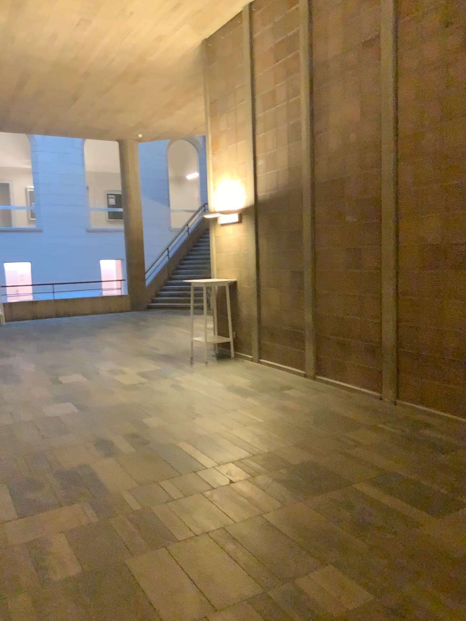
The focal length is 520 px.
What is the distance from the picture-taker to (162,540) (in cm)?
278

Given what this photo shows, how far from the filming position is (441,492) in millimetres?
3252

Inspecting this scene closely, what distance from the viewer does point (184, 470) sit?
3.68m

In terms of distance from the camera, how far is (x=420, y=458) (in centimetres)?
377

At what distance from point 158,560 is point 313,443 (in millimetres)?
1826

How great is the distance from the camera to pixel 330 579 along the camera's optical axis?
7.91 feet

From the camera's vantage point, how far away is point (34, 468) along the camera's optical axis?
3775 mm

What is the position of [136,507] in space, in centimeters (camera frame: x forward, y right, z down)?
(316, -59, 124)

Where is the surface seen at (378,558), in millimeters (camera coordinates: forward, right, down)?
(2568, 729, 1264)

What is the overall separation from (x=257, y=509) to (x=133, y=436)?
1599 millimetres

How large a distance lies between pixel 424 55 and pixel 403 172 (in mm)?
997

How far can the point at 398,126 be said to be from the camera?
4.88 m

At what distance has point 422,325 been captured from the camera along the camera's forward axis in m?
4.74

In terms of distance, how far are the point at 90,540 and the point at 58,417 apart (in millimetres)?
2264

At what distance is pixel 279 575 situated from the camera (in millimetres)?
2461

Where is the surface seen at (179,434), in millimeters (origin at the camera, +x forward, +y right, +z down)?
(4398, -446, 1112)
